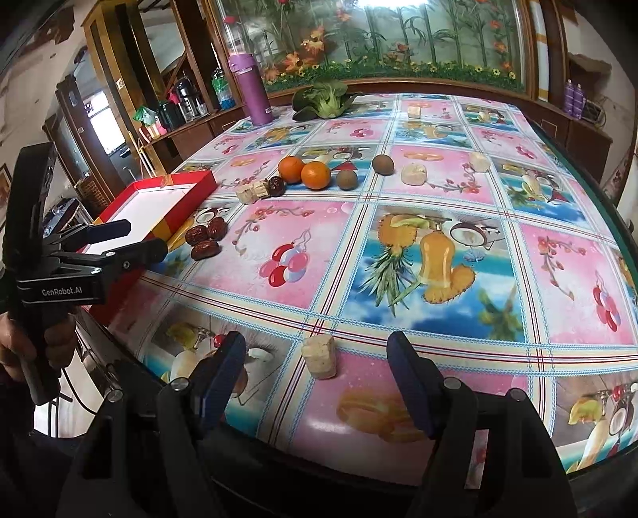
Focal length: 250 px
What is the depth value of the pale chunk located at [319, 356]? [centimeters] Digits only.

11.8

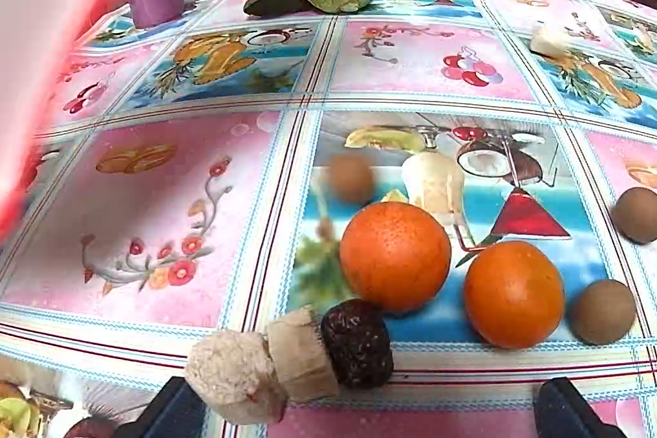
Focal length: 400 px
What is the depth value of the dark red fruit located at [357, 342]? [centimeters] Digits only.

10.7

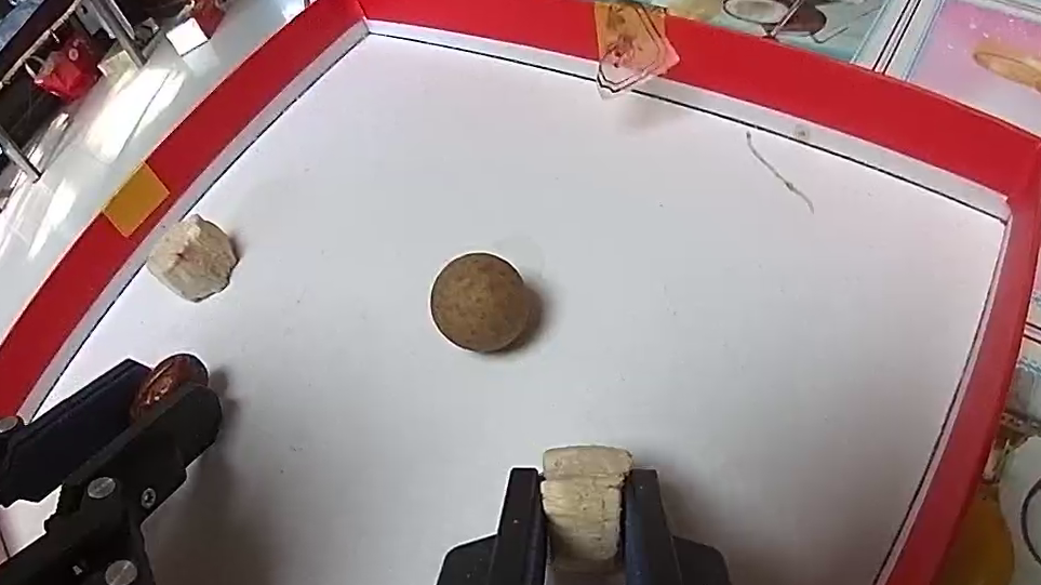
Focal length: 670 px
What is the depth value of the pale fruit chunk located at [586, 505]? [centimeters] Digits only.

11.3

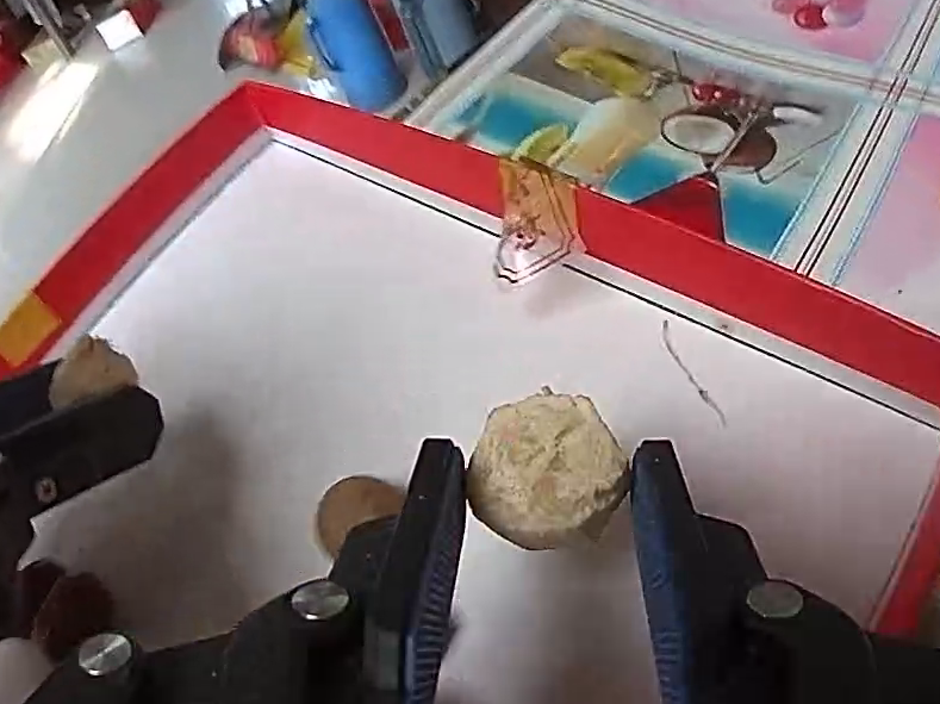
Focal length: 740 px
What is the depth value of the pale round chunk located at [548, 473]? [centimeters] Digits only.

11.5

